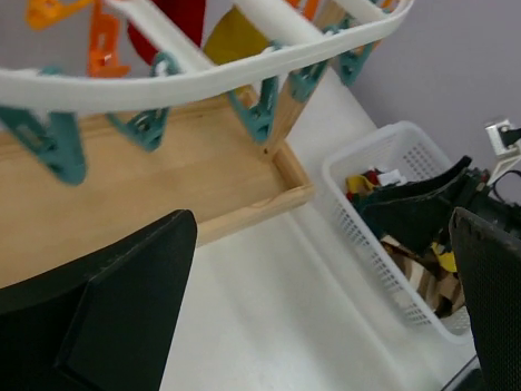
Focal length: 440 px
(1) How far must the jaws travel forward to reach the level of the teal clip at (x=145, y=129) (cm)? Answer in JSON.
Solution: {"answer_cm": 9.2}
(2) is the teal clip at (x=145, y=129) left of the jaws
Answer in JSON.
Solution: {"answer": true}
